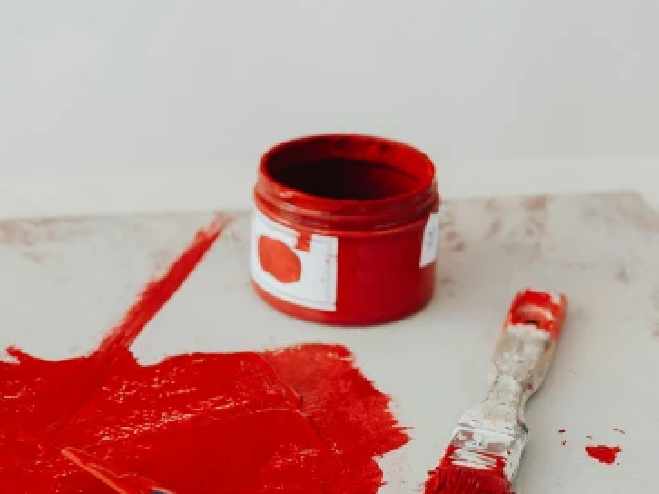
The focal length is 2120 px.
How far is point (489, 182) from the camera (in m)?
0.962
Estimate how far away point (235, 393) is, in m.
0.744
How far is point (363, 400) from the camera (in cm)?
73.9
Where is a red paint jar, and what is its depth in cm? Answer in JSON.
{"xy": [345, 229], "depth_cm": 77.5}
